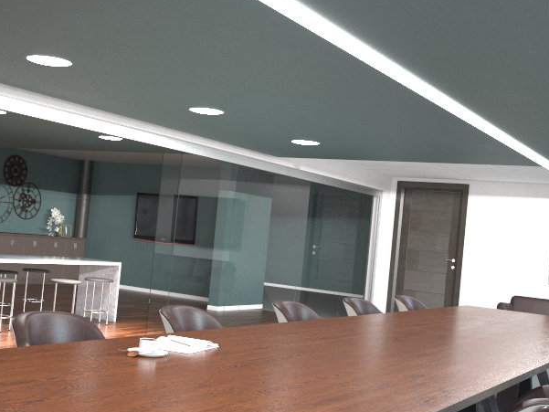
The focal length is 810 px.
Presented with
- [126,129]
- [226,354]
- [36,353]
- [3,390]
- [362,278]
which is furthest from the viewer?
[362,278]

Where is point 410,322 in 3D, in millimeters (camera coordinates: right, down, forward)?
(876, 749, 5282)

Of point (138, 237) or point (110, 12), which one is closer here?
point (110, 12)

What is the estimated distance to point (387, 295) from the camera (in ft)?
38.6

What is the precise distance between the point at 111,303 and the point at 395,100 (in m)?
5.59

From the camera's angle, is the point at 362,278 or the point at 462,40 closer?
the point at 462,40

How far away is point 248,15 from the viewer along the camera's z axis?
320cm

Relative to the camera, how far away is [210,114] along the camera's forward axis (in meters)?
6.03

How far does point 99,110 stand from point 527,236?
21.9ft

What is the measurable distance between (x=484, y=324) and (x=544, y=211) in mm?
5662

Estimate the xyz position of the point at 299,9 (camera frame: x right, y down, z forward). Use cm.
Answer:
(9, -73, 301)

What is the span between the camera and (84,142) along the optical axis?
918cm

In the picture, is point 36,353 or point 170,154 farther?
point 170,154

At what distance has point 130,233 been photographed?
14.2 meters

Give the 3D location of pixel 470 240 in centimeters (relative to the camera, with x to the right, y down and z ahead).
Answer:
(269, 48, 1128)

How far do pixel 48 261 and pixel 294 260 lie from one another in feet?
9.41

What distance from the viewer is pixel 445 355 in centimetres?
373

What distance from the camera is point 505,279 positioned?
36.2 ft

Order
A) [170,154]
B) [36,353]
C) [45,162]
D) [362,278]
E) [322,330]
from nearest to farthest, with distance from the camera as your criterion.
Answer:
[36,353] → [322,330] → [170,154] → [362,278] → [45,162]

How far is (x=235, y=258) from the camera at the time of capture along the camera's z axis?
842cm

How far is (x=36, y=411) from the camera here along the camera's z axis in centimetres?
189

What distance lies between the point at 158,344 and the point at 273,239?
6.07m

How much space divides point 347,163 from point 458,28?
735 cm
